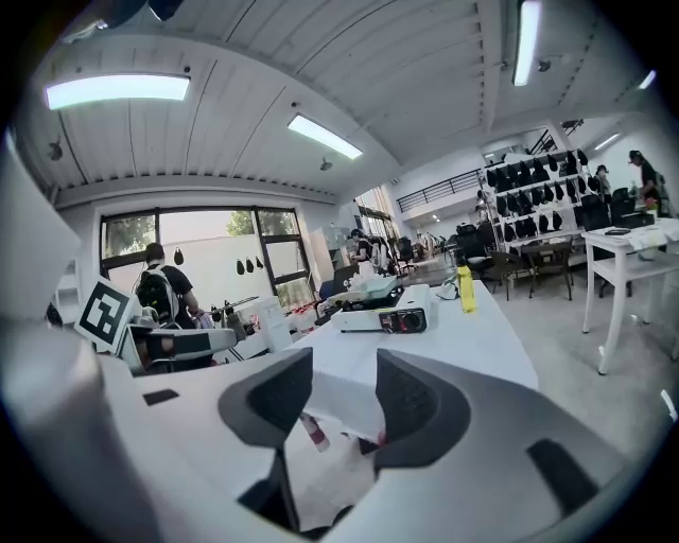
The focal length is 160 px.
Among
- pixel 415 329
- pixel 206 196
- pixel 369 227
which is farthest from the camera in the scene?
pixel 369 227

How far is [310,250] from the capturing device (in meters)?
3.44

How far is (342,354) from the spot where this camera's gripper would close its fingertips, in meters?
0.40

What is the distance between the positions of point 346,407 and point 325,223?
12.757ft

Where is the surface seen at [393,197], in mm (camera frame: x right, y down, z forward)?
(1702, -2606, 5012)

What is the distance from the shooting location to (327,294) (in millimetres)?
2592

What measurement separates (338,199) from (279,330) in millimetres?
3565

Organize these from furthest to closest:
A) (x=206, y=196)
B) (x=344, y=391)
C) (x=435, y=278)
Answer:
(x=435, y=278) → (x=206, y=196) → (x=344, y=391)

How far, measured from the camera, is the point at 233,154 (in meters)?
1.70

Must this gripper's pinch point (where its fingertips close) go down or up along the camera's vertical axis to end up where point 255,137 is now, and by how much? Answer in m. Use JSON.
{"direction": "up", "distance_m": 1.859}

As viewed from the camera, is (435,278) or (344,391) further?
(435,278)

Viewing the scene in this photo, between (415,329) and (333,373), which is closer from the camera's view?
(333,373)

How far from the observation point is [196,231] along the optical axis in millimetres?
2109

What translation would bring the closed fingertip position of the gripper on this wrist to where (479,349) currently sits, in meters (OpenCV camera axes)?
(0.312, 0.115, 0.170)

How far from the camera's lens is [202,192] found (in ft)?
6.33

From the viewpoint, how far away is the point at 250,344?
7.393 feet

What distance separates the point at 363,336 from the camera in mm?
536

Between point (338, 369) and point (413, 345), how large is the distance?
20.9cm

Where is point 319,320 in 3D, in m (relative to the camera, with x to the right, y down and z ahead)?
(-0.287, 0.581, 1.962)

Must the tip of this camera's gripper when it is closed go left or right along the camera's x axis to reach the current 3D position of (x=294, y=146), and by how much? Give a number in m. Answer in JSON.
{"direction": "left", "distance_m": 0.725}

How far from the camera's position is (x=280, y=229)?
328.2 cm

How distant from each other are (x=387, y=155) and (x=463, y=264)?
296.4 centimetres

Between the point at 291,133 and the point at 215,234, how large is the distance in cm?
206.4

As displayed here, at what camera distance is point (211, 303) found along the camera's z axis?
86.21 inches

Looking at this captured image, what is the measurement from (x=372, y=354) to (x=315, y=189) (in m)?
3.93

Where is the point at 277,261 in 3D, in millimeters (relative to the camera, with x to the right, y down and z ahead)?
(-1337, -270, 3146)

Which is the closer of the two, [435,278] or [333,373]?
[333,373]
